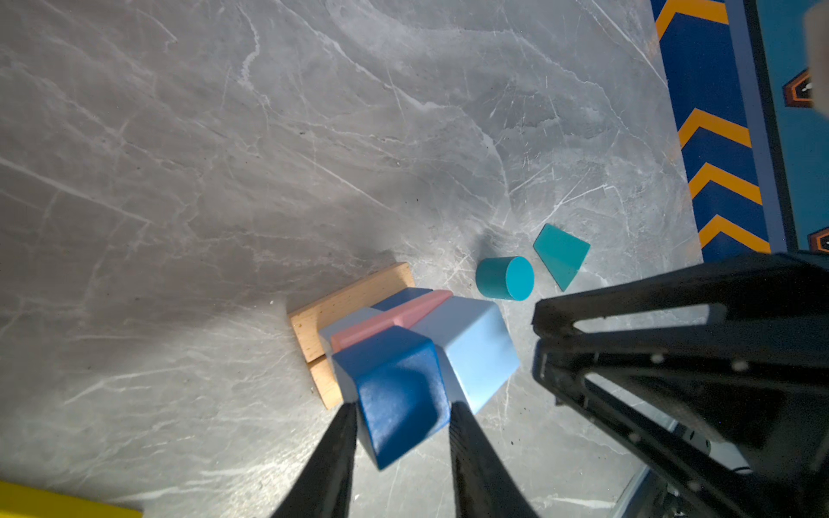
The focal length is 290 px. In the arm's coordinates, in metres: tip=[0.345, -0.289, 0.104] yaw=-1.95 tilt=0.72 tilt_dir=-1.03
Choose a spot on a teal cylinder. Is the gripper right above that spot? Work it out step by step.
Teal cylinder: pixel (504, 277)
Spot straight below the gripper: (401, 421)
Error right in the picture ≈ 0.113 m
Error up in the picture ≈ 0.044 m
Picture right, in the arm's axes = (cos(yaw), sin(yaw)) = (cos(-1.95), sin(-1.95)) = (-0.370, -0.929)
Picture up, in the arm's axes = (-sin(yaw), cos(yaw)) = (0.929, -0.370)
Move = error right × picture right + error up × picture up = 0.113 × (-0.370, -0.929) + 0.044 × (0.929, -0.370) = (-0.001, -0.121) m
Target = tip + move = (0.345, -0.289) + (-0.001, -0.121) = (0.344, -0.410) m
Length of the move = √((-0.001)² + (-0.121)²) = 0.121 m
Lined up (within 0.02 m)? 0.121 ≥ 0.02, so no
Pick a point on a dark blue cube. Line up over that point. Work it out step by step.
Dark blue cube: pixel (394, 385)
Spot straight below the gripper: (401, 421)
Error right in the picture ≈ -0.004 m
Error up in the picture ≈ 0.012 m
Picture right, in the arm's axes = (cos(yaw), sin(yaw)) = (cos(-1.95), sin(-1.95)) = (-0.370, -0.929)
Picture up, in the arm's axes = (-sin(yaw), cos(yaw)) = (0.929, -0.370)
Move = error right × picture right + error up × picture up = -0.004 × (-0.370, -0.929) + 0.012 × (0.929, -0.370) = (0.013, -0.001) m
Target = tip + move = (0.345, -0.289) + (0.013, -0.001) = (0.358, -0.290) m
Length of the move = √(0.013² + (-0.001)²) = 0.013 m
Lined up already (within 0.02 m)? 0.013 < 0.02, so yes
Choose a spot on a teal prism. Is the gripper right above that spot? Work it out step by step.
Teal prism: pixel (560, 254)
Spot straight below the gripper: (401, 421)
Error right in the picture ≈ 0.194 m
Error up in the picture ≈ 0.063 m
Picture right, in the arm's axes = (cos(yaw), sin(yaw)) = (cos(-1.95), sin(-1.95)) = (-0.370, -0.929)
Picture up, in the arm's axes = (-sin(yaw), cos(yaw)) = (0.929, -0.370)
Move = error right × picture right + error up × picture up = 0.194 × (-0.370, -0.929) + 0.063 × (0.929, -0.370) = (-0.013, -0.204) m
Target = tip + move = (0.345, -0.289) + (-0.013, -0.204) = (0.332, -0.493) m
Length of the move = √((-0.013)² + (-0.204)²) = 0.204 m
Lined up (within 0.02 m)? 0.204 ≥ 0.02, so no
